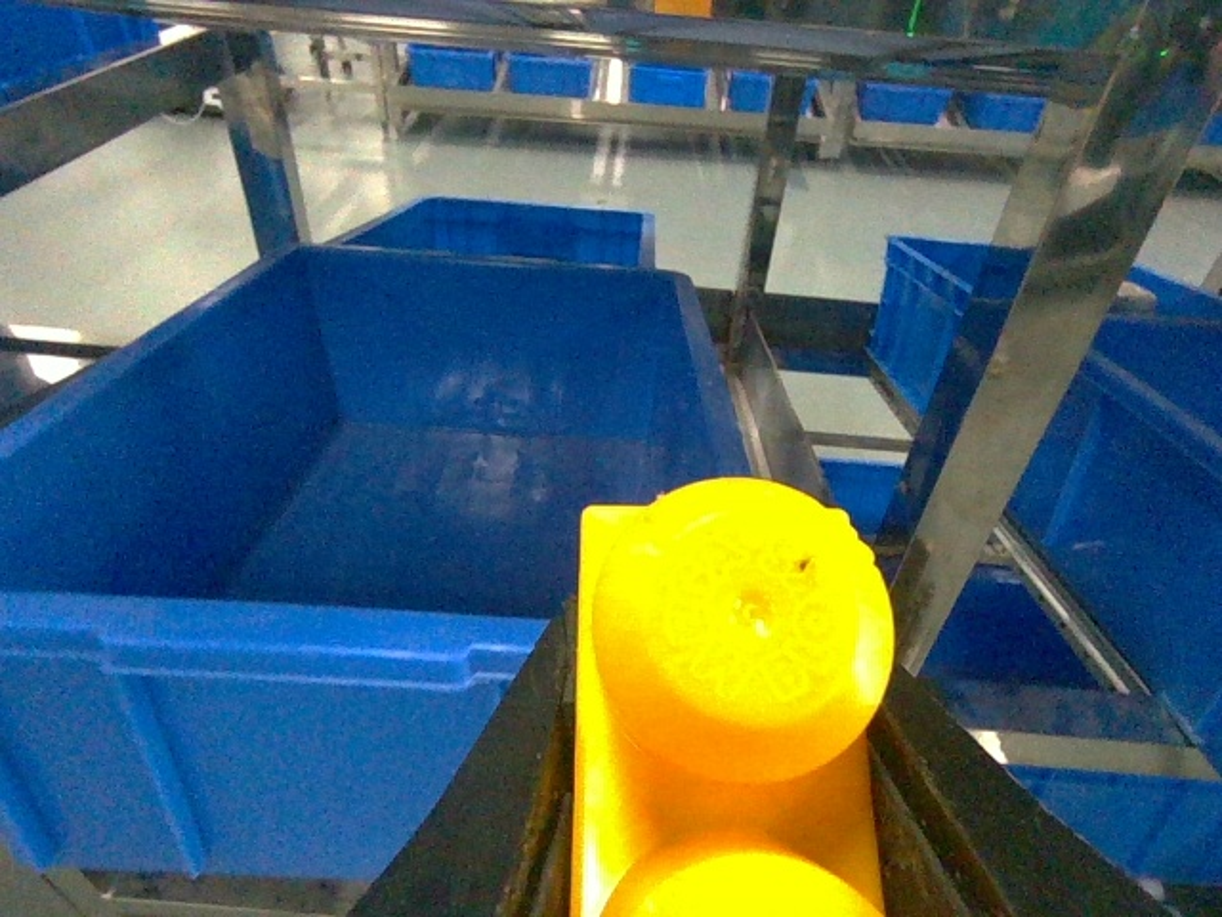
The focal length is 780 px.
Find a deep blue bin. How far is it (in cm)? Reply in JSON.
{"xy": [434, 224], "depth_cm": 109.1}
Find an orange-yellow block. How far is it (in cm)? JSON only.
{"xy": [736, 639], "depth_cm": 6.6}
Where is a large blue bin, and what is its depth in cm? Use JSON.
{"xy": [291, 524], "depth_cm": 60.5}
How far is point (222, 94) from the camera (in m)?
0.922
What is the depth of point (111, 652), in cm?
25.6
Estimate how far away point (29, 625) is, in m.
0.256
